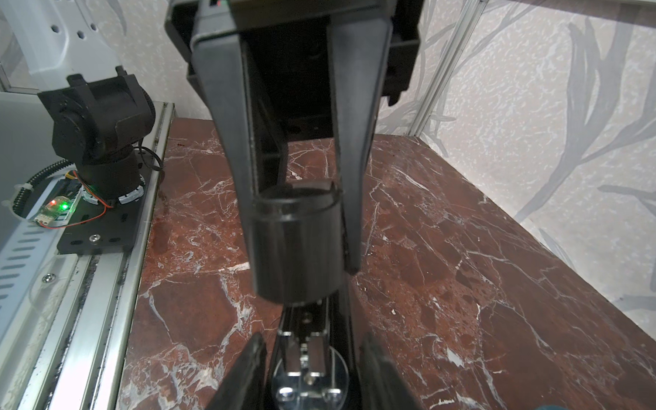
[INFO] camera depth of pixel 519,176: 24.4 inches
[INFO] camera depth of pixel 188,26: 3.8 inches
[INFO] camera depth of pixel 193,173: 16.2 inches
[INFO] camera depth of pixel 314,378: 3.0 inches
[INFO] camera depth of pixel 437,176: 25.6 inches
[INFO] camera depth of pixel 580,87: 20.6 inches
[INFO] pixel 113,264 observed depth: 10.5 inches
